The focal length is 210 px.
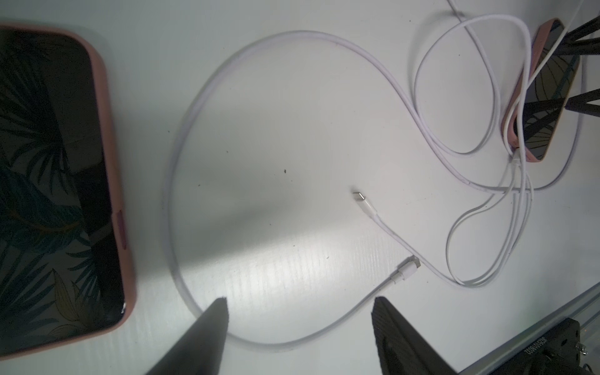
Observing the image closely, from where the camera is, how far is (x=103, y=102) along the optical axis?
114 mm

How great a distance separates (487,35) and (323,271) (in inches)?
11.20

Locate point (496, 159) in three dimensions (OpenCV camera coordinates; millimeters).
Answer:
(222, -28, 236)

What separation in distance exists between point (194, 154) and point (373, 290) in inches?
7.01

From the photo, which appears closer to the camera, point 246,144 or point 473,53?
point 246,144

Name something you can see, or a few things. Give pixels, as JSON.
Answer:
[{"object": "charging cable", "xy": [464, 152]}]

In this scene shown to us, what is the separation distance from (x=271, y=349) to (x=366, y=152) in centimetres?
16.3

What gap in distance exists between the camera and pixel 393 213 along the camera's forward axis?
19.0 centimetres

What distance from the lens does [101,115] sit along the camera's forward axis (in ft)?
0.37

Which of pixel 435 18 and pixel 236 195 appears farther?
pixel 435 18

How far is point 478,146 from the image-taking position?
225mm

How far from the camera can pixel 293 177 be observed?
158 mm

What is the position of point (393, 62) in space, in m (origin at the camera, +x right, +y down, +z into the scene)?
(0.083, -0.101, 0.183)

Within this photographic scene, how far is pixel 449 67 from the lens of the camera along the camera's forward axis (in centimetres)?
20.6

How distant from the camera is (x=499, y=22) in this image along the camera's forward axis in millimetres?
228

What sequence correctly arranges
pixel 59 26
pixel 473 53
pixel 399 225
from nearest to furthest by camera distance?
1. pixel 59 26
2. pixel 399 225
3. pixel 473 53

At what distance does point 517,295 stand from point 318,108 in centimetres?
33.3

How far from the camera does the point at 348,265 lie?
6.96 inches
